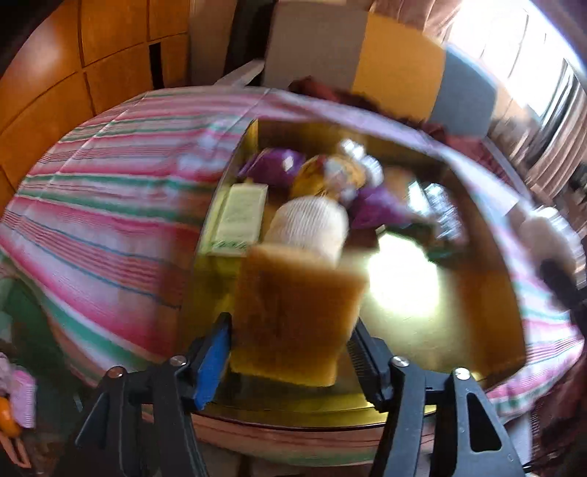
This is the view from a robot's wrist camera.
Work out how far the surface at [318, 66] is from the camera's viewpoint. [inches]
About 26.1 inches.
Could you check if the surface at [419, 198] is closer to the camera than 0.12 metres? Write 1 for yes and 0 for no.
0
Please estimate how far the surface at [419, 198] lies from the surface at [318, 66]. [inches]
approx 32.7 inches
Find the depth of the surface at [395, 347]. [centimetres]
The camera is 15.2 centimetres from the surface at [395, 347].
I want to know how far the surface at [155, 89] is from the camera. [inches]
26.5 inches.
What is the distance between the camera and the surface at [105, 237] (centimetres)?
The surface at [105, 237] sits about 17.1 centimetres away.
